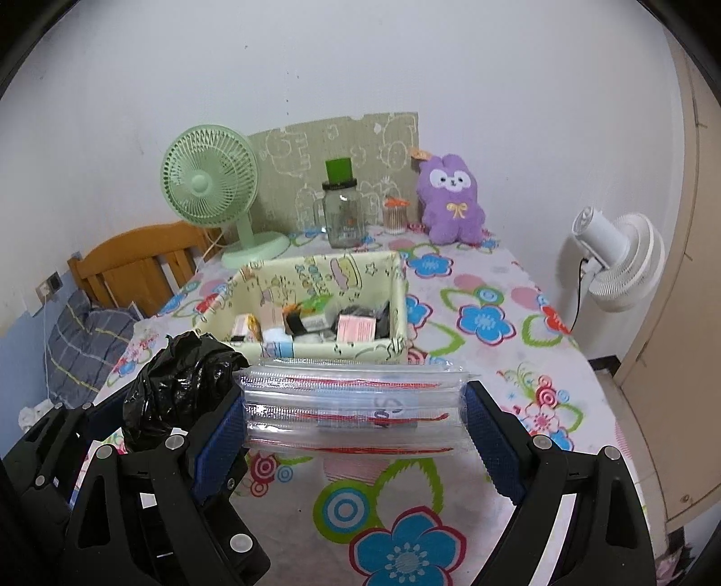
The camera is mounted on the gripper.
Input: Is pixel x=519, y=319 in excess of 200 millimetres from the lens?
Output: yes
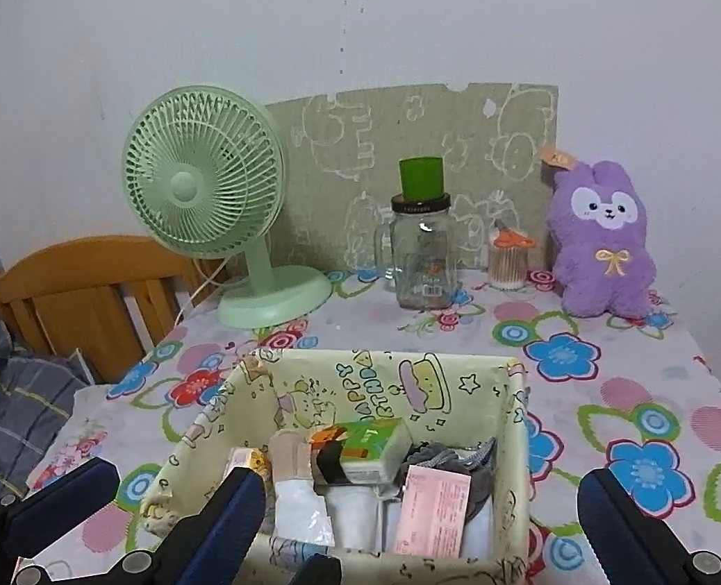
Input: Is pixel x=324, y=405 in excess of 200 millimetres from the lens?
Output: yes
